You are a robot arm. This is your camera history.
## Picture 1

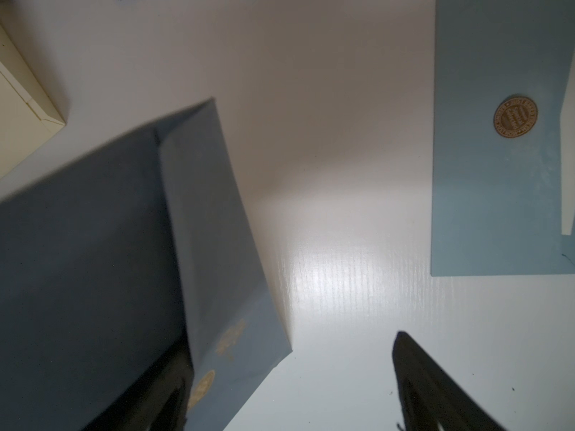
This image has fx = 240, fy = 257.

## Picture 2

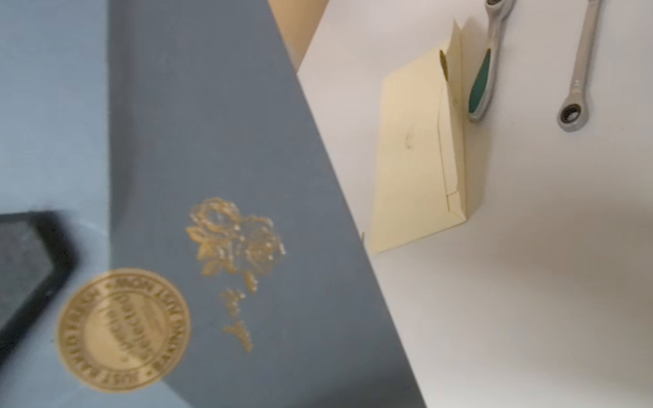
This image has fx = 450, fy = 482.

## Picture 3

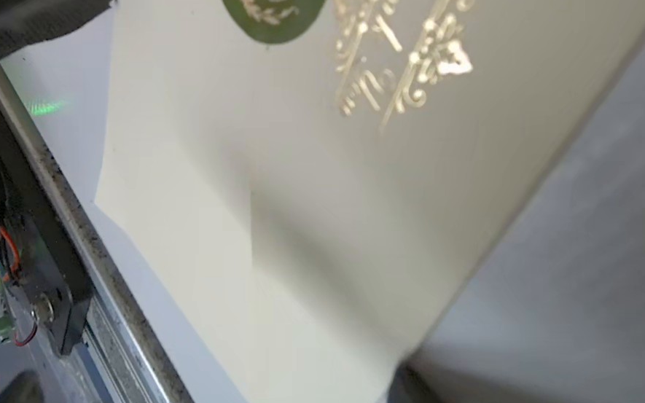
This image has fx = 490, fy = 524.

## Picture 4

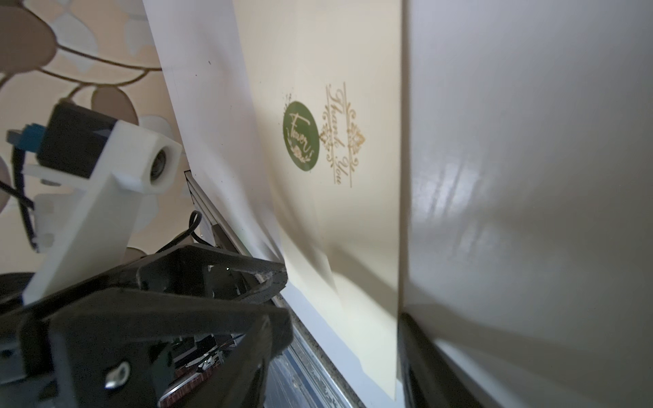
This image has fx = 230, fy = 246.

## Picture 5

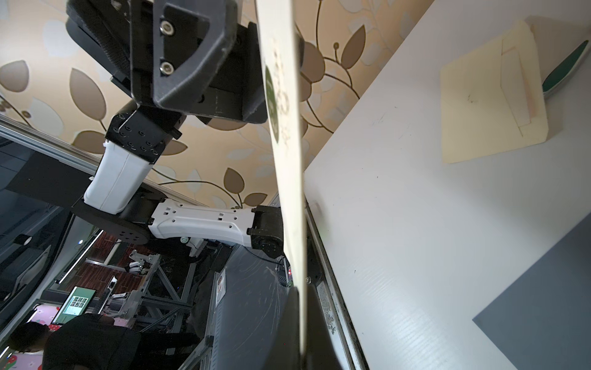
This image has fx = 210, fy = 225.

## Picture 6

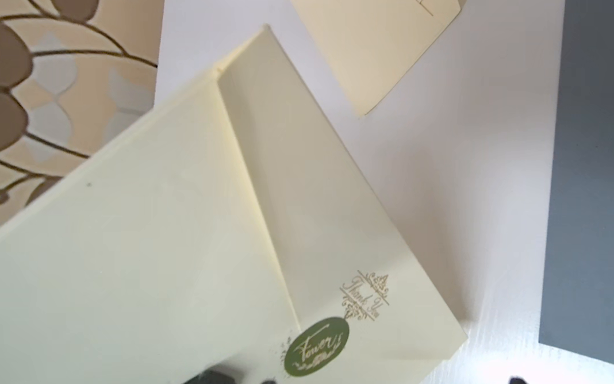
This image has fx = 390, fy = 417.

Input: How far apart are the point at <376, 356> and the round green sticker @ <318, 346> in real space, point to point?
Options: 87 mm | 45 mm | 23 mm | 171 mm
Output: 45 mm
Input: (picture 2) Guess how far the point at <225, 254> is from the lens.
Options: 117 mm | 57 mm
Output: 117 mm
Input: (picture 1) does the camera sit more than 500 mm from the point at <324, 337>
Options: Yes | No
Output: No
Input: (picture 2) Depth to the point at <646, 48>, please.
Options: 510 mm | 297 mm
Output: 297 mm
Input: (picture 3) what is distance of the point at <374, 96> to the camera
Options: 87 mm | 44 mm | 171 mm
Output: 87 mm
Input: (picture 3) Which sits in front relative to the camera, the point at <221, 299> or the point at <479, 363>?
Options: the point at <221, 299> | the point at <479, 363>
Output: the point at <479, 363>
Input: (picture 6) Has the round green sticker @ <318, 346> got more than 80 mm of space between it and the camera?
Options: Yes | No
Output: Yes
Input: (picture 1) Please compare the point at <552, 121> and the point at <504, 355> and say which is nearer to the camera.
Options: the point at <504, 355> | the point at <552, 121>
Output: the point at <552, 121>
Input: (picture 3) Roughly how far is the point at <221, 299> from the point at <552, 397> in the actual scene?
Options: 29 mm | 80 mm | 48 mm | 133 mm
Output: 80 mm
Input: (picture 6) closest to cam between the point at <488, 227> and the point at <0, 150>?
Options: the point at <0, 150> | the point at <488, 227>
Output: the point at <488, 227>
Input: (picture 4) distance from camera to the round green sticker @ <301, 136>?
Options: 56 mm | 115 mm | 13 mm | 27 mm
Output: 115 mm
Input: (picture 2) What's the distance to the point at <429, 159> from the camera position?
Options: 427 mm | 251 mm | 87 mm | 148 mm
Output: 427 mm
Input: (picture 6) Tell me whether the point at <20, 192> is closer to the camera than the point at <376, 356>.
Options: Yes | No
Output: No
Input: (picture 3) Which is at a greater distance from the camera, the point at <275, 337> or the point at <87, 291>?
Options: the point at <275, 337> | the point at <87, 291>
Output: the point at <87, 291>
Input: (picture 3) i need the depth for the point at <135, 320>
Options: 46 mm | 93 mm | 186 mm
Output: 186 mm
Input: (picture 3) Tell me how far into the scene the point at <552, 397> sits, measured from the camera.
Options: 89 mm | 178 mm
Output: 89 mm
